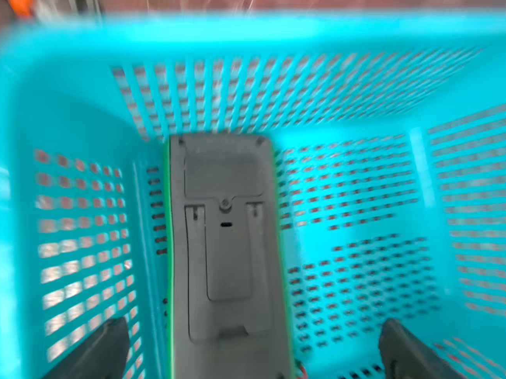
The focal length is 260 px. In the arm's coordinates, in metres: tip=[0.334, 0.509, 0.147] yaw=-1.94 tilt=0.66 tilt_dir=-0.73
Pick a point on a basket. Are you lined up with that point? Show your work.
Basket: at (420, 117)
Spot straight below the gripper: (219, 283)
Offset right in the picture ≈ 0.204 m
Offset up in the picture ≈ 0.136 m
Picture right, in the arm's axes = (cos(yaw), sin(yaw)) = (cos(-1.94), sin(-1.94)) = (-0.361, -0.933)
Picture up, in the arm's axes = (-sin(yaw), cos(yaw)) = (0.933, -0.361)
Move = offset right × picture right + offset up × picture up = 0.204 × (-0.361, -0.933) + 0.136 × (0.933, -0.361) = (0.053, -0.239) m
Goal = tip + move = (0.334, 0.509) + (0.053, -0.239) = (0.387, 0.270) m
Distance to move = √(0.053² + (-0.239)²) = 0.245 m
Lined up (within 0.02 m)? 0.245 ≥ 0.02, so no
